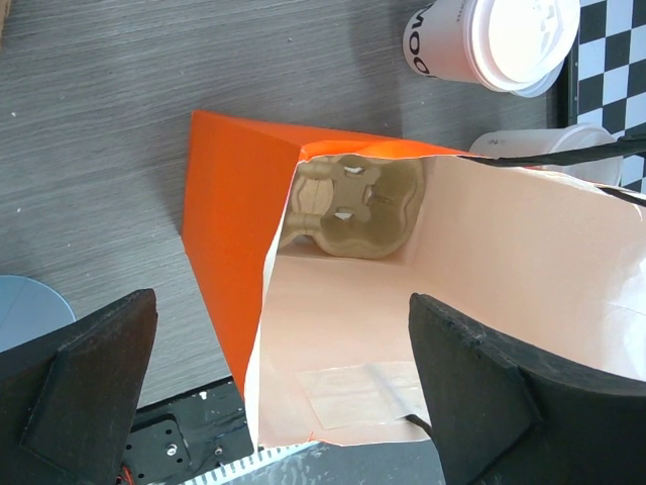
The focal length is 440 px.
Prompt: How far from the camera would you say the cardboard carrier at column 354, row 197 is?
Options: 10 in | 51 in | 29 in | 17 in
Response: 17 in

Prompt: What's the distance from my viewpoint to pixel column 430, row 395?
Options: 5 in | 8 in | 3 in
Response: 5 in

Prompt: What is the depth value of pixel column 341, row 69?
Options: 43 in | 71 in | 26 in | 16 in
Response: 16 in

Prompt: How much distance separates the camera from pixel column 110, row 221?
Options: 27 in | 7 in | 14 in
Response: 14 in

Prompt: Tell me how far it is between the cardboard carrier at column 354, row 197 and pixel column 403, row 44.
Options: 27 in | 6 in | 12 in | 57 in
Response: 6 in

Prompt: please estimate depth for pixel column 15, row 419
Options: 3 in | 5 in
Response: 3 in

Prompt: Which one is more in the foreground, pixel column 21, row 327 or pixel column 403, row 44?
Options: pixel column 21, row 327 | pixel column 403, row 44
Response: pixel column 21, row 327

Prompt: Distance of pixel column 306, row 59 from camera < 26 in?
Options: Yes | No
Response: Yes

